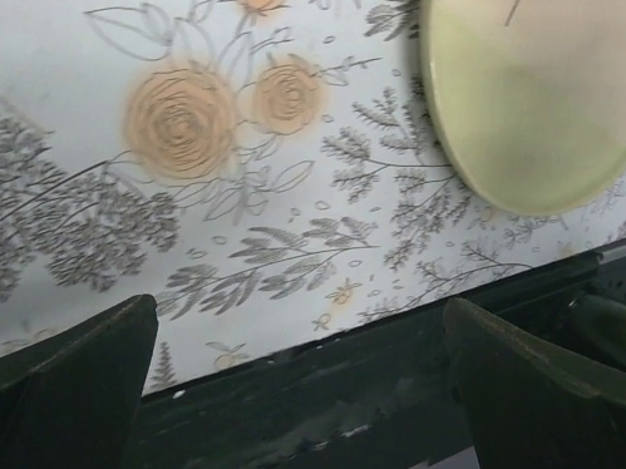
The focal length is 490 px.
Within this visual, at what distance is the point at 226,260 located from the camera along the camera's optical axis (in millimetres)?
200

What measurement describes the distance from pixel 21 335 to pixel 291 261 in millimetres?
107

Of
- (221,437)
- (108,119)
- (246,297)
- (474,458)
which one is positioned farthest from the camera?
(474,458)

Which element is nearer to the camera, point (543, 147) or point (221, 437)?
point (221, 437)

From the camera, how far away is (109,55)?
0.508ft

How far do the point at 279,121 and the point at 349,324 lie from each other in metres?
0.109

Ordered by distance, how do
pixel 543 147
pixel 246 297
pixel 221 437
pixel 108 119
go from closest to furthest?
pixel 108 119, pixel 246 297, pixel 221 437, pixel 543 147

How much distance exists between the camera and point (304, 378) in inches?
9.70

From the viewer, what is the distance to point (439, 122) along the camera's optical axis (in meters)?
0.215

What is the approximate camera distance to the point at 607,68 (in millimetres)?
278

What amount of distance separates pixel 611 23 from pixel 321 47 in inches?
7.10

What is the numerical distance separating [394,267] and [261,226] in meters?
0.080

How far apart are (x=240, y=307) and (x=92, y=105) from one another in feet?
0.324

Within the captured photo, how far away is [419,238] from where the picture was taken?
9.89 inches

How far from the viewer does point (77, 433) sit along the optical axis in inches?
3.81

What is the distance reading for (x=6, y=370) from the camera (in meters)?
0.086

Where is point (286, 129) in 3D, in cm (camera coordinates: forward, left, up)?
(19.4, 1.0, 4.1)

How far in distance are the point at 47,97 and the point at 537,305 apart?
299mm

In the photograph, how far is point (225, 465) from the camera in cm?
23.8

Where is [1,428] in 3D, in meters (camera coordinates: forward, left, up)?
(0.072, 0.047, -0.030)

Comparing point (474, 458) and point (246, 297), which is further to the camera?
point (474, 458)

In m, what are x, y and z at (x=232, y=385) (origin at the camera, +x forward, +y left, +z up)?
(0.226, 0.037, -0.070)

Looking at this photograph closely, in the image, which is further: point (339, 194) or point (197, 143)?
point (339, 194)
